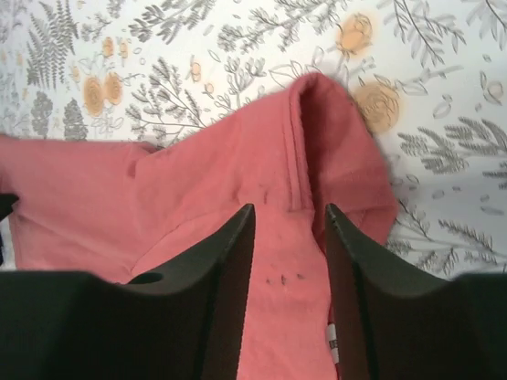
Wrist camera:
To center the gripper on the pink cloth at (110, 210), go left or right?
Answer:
Left
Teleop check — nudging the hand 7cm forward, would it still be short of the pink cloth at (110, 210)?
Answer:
Yep
